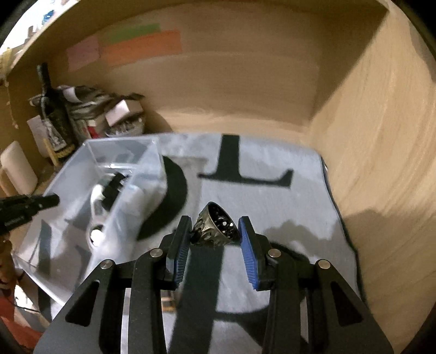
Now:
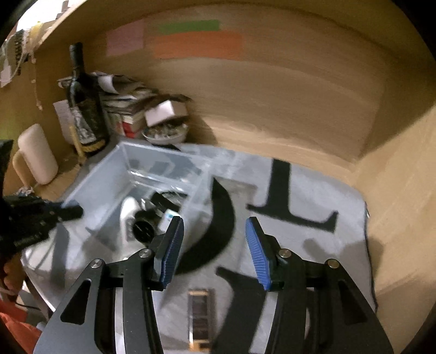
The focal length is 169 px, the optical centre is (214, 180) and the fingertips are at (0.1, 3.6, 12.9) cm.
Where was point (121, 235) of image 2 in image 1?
[91, 216]
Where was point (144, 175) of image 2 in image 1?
[109, 166]
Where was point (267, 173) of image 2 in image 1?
[217, 146]
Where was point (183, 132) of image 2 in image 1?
[139, 125]
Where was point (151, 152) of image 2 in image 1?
[114, 146]
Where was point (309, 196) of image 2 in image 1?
[260, 159]
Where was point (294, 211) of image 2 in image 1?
[245, 174]
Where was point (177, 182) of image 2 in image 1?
[137, 166]
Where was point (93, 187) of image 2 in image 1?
[66, 181]
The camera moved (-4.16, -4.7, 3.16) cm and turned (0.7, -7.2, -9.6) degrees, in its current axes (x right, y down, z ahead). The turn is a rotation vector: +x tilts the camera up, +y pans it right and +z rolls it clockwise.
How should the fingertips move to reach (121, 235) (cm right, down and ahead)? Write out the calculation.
Match in image 1: (91, 216)
Lens distortion: too large to triangulate
Depth ≈ 20.9 cm
Right of the camera ≈ -13.4 cm
Down from the camera ≈ 7.9 cm
From the fingertips = (right, down, depth) − fingertips = (-13.4, 7.9, 20.9) − (0.1, 3.6, 12.9) = (-13.5, 4.3, 8.0) cm
Would the fingertips close on that exact spot? no
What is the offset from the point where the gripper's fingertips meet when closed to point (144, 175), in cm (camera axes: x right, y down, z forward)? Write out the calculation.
Match in image 1: (109, 166)
Lens distortion: too large to triangulate
Depth ≈ 28.0 cm
Right of the camera ≈ -12.4 cm
Down from the camera ≈ -1.0 cm
From the fingertips = (right, down, depth) − fingertips = (-12.4, -1.0, 28.0) − (0.1, 3.6, 12.9) = (-12.5, -4.6, 15.1) cm
Would the fingertips close on that exact spot? no
